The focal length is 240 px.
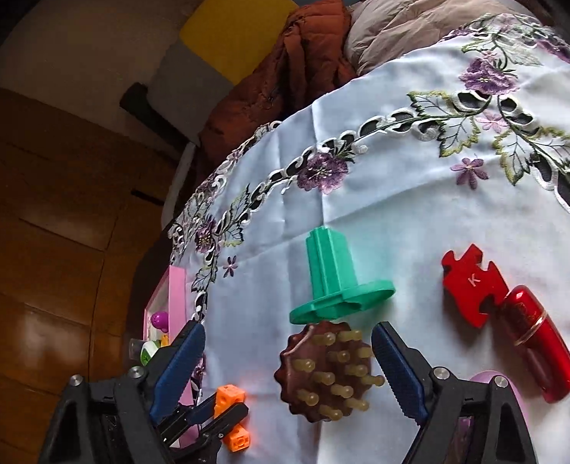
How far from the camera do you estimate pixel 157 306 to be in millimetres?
435

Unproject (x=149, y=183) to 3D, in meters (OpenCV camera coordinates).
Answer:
(-0.814, -0.313, 1.246)

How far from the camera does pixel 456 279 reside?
0.10 metres

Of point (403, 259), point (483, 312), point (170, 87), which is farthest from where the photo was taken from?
point (170, 87)

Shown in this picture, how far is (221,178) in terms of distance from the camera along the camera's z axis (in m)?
0.41

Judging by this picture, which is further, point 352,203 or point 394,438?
point 352,203

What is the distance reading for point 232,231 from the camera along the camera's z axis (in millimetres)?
305

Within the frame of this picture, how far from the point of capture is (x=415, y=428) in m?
0.09

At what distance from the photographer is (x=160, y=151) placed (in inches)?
54.09

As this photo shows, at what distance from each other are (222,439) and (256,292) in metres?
0.15

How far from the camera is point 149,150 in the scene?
4.341ft

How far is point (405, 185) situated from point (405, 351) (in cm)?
12.6

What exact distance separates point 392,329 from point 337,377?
3.7 centimetres

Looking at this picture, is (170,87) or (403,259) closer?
(403,259)

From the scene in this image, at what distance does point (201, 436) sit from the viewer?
0.13m

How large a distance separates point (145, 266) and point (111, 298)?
1.469 feet

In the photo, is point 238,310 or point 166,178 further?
point 166,178

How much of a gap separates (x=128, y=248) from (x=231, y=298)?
111.4cm

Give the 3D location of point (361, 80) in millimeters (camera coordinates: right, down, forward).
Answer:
(95, -197, 245)

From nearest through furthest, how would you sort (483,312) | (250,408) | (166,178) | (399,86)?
1. (483,312)
2. (250,408)
3. (399,86)
4. (166,178)

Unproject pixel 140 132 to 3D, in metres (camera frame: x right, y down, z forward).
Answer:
(-0.917, -0.665, 1.215)

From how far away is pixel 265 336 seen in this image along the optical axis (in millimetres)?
199

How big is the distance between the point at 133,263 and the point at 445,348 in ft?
4.29
